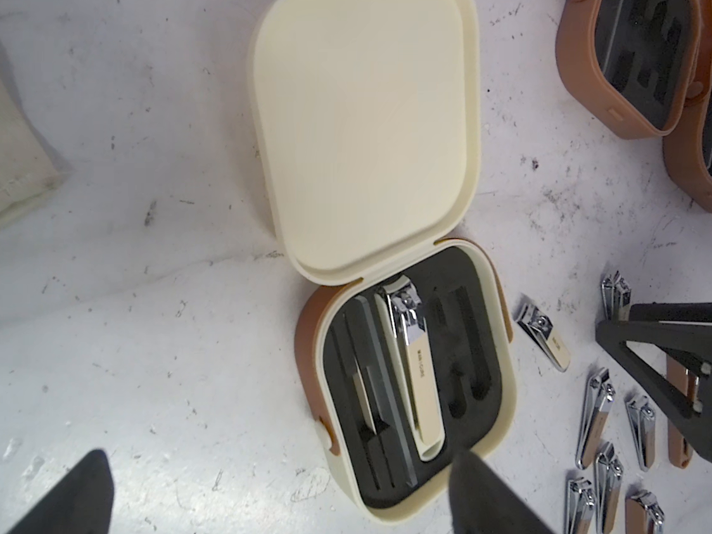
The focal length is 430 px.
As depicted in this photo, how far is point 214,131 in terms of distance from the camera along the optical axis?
0.541 feet

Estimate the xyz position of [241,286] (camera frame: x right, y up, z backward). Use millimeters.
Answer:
(-50, -7, -178)

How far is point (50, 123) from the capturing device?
0.132m

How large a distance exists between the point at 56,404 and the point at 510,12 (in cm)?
29.1

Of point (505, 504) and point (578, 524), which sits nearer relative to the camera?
point (505, 504)

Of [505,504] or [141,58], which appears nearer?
[505,504]

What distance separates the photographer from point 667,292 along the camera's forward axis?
1.194 feet

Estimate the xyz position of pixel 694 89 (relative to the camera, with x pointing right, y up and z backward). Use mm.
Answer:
(238, 120, -340)

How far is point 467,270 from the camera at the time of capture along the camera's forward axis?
0.230 m

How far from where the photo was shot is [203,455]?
0.174m

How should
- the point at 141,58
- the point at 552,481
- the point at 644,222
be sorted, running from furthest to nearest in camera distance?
the point at 644,222 → the point at 552,481 → the point at 141,58

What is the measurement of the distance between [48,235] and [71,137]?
3.4 centimetres

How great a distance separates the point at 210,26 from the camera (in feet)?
0.524

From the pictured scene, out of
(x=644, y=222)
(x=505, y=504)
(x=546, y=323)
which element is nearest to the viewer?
(x=505, y=504)

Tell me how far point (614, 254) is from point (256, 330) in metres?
0.259

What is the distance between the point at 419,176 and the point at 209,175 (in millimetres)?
95

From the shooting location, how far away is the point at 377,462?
20.9cm

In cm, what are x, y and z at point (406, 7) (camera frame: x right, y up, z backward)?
(2.0, 9.9, -17.2)

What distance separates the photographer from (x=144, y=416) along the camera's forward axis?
15.9cm

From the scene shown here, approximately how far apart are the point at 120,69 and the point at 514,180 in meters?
0.216

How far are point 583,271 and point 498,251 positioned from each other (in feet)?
0.260

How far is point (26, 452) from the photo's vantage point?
0.451 ft

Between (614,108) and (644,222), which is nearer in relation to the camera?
(614,108)
